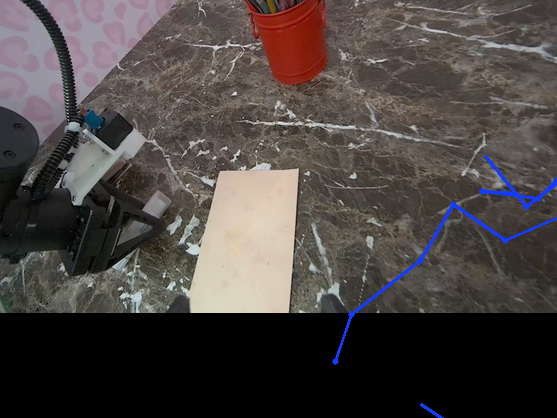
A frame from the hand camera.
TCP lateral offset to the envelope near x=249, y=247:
left: 2 millimetres
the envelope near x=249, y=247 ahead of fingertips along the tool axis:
148 millimetres
